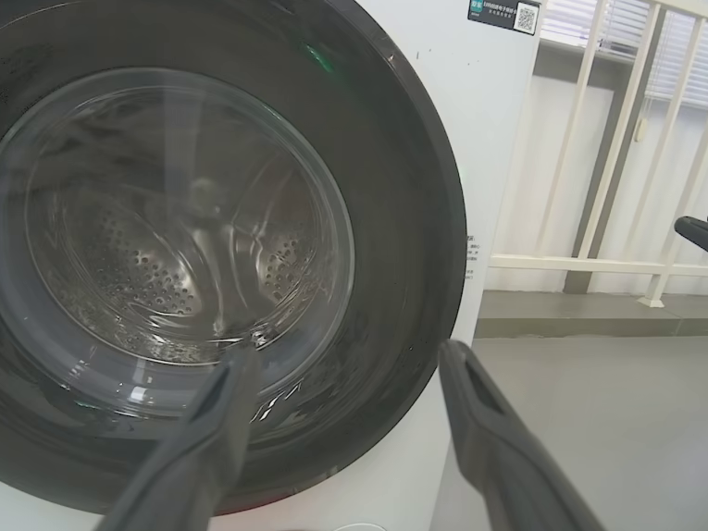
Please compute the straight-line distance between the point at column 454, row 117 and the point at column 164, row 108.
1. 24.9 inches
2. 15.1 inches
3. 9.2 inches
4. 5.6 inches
3
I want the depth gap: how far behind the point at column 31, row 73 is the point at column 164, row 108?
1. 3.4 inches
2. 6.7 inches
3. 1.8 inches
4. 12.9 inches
3
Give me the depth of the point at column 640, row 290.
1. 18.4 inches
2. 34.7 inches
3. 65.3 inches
3
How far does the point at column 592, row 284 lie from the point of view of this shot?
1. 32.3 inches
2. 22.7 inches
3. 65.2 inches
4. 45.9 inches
3
